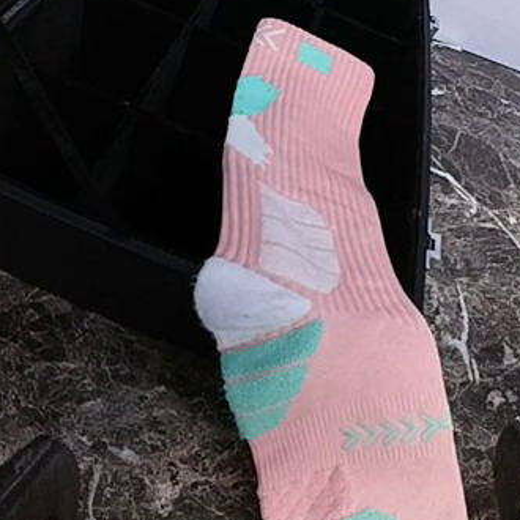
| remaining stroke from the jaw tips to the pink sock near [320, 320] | 10.3 cm |
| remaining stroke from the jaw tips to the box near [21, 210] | 11.8 cm |
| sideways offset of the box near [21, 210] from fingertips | Left by 10.5 cm |
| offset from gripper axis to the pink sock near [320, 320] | Right by 1.5 cm, then down by 4.8 cm |
